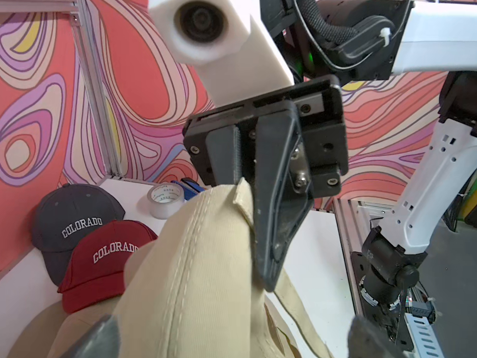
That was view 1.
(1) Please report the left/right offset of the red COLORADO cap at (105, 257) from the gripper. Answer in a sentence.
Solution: Relative to the jaws, the side-to-side position of the red COLORADO cap at (105, 257) is 223 mm left.
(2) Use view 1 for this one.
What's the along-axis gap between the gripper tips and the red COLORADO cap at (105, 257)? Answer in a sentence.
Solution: Along the tool axis, the red COLORADO cap at (105, 257) sits beyond the tool tip by 299 mm.
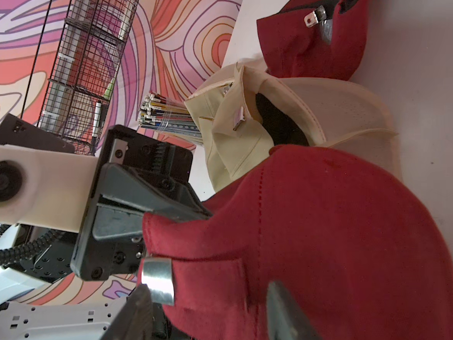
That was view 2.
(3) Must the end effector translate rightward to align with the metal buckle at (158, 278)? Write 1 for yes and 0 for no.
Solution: 0
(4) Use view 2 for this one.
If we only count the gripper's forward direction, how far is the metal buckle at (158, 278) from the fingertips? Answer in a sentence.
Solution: The approach depth from the fingertips to the metal buckle at (158, 278) is about 16 mm.
